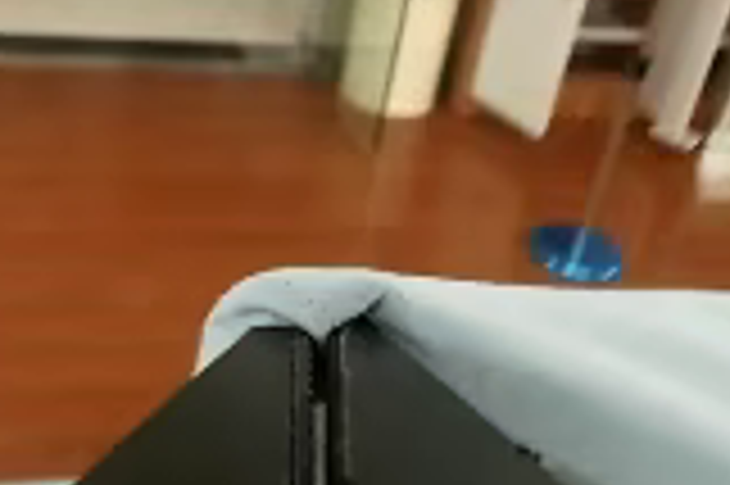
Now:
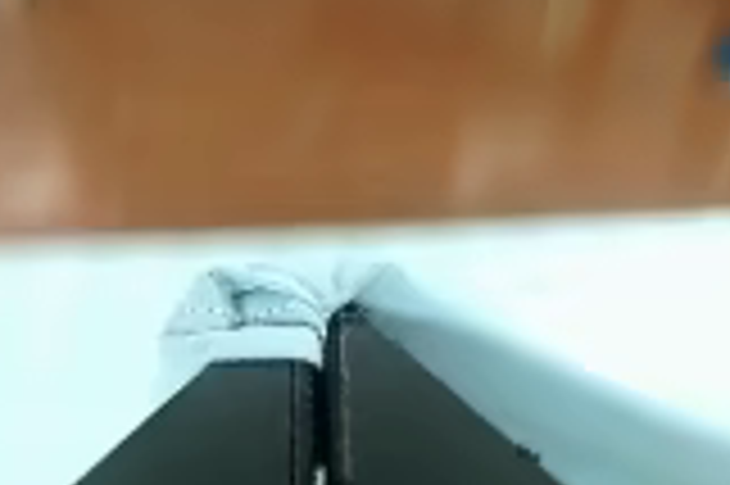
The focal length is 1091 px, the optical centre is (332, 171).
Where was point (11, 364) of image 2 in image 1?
out of view
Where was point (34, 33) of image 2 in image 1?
out of view
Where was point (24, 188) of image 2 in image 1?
out of view
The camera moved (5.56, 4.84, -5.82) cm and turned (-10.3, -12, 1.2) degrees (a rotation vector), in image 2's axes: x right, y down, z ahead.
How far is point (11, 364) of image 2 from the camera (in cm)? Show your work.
Match in image 1: out of view, so can't triangulate
Estimated depth ≈ 88.0 cm
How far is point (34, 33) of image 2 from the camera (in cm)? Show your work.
Match in image 1: out of view, so can't triangulate
Estimated depth ≈ 122.2 cm
